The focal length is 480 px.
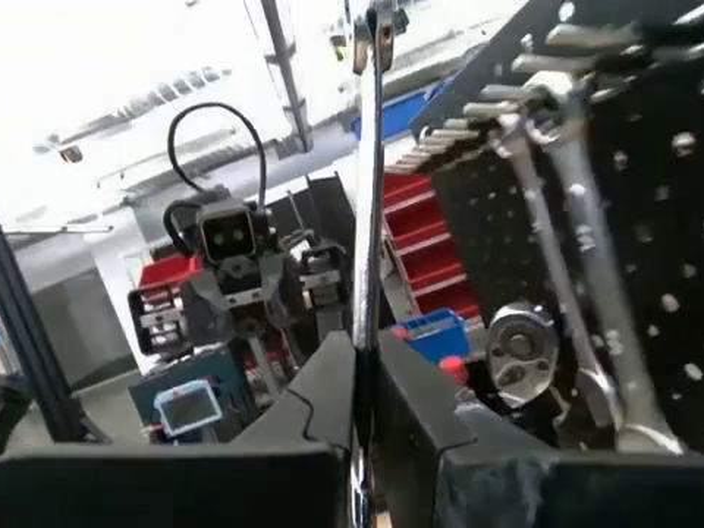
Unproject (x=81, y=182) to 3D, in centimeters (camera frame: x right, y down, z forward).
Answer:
(-243.8, -73.5, 407.3)

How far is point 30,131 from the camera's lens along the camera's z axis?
348.0cm

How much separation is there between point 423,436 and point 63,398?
0.680 m

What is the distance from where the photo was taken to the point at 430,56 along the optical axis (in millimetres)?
4143

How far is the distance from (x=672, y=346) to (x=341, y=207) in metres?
3.464

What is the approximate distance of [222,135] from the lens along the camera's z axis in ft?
13.444

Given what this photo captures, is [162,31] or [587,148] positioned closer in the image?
[587,148]

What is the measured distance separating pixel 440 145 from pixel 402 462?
17.5 cm

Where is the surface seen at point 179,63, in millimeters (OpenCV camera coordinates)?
(-1245, -1445, 3322)

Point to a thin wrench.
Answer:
[361,192]

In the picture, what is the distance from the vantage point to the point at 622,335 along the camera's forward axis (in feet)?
0.463

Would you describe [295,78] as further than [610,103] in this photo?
Yes

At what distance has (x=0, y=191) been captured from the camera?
3748 mm

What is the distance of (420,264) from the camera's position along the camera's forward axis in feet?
11.073

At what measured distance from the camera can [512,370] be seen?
255 millimetres

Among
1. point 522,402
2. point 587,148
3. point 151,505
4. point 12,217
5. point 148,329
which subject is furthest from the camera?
point 12,217

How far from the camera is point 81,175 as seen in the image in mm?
3999

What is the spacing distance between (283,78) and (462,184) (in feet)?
10.162
